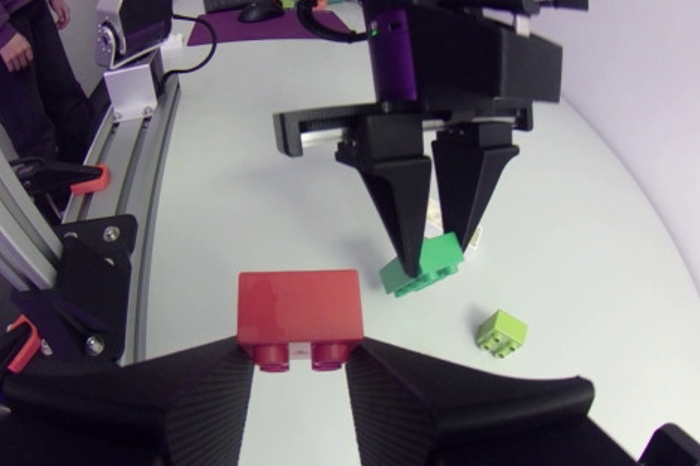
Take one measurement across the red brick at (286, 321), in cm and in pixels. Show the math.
Physical size ~ 3.3 cm
Opposite edges: (237, 323), (361, 319)
Size in pixels = sqrt((361 - 237)**2 + (323 - 319)**2) = 124 px
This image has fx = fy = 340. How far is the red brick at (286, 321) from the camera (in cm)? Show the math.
Distance = focal length * physical size / size in pixels = 340 * 3.3 / 124 = 9.0 cm
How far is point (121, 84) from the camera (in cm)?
31.1
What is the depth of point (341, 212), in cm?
31.8
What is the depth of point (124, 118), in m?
0.330
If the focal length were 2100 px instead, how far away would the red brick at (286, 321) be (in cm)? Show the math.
Distance = focal length * physical size / size in pixels = 2100 * 3.3 / 124 = 55.9 cm
